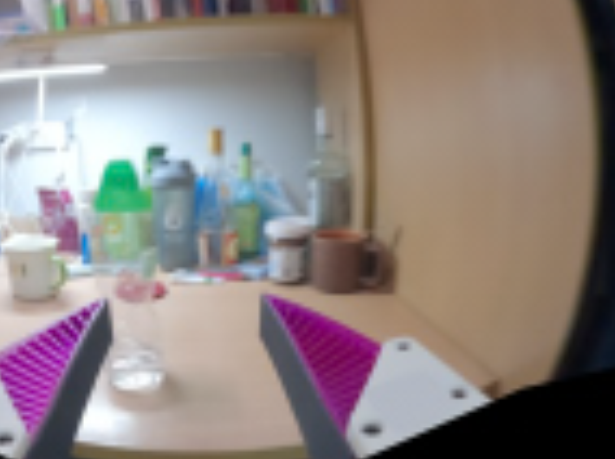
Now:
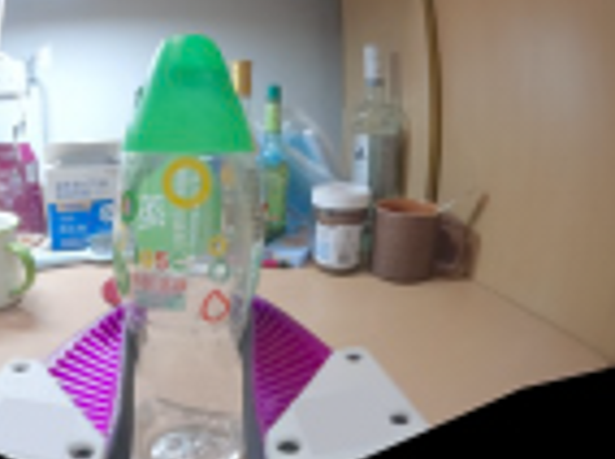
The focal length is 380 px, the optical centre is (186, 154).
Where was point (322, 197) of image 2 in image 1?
[274, 228]
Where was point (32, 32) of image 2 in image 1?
[70, 97]
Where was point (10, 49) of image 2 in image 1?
[53, 115]
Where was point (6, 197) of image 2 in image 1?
[51, 226]
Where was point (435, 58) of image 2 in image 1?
[369, 115]
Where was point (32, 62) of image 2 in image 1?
[70, 122]
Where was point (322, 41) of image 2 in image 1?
[305, 95]
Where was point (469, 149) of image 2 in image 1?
[392, 189]
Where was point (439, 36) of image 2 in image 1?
[373, 96]
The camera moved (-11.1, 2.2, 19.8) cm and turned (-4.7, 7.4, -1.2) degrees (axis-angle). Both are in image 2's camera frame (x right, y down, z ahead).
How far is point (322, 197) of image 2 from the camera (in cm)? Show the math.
Match in image 1: (274, 228)
Lens distortion: too large to triangulate
Depth by eye ≈ 46.5 cm
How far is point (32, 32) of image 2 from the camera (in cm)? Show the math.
Match in image 1: (70, 97)
Lens distortion: too large to triangulate
Depth by eye ≈ 75.1 cm
